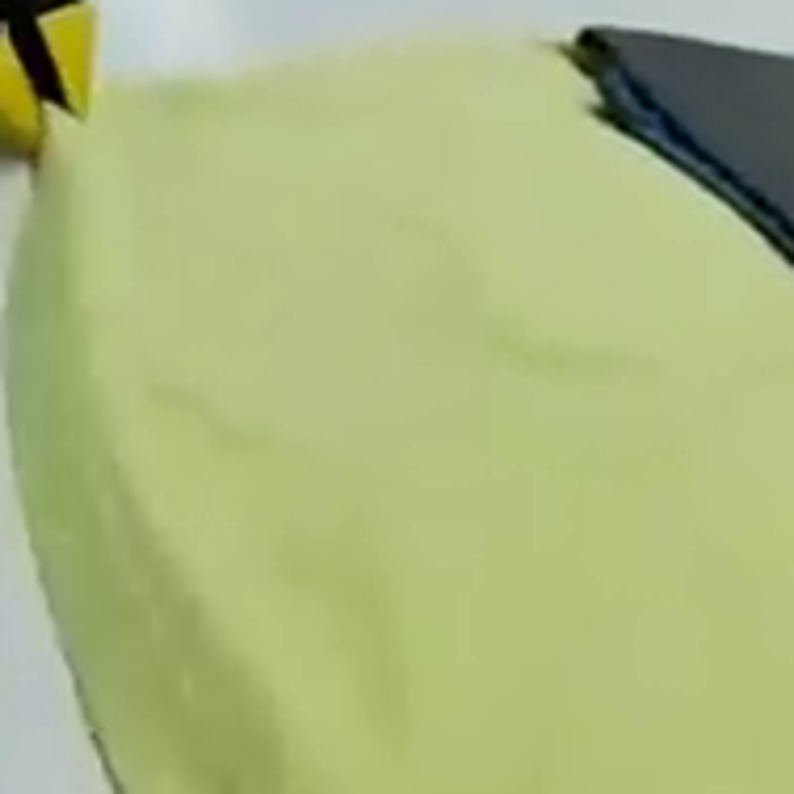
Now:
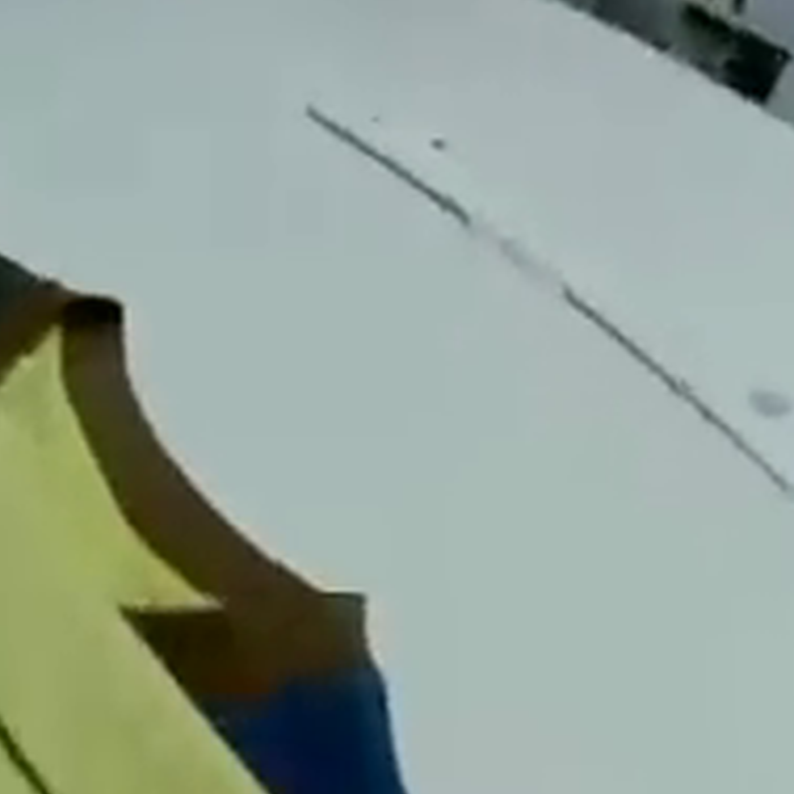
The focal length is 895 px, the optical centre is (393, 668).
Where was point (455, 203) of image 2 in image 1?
out of view
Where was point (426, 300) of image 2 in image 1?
out of view
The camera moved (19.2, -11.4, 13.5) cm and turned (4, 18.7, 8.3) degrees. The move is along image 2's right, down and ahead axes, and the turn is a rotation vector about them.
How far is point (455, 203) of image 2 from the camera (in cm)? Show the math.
In image 1: out of view, so can't triangulate
Depth: about 32.8 cm
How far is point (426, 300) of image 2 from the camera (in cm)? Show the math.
In image 1: out of view, so can't triangulate
Depth: about 27.2 cm
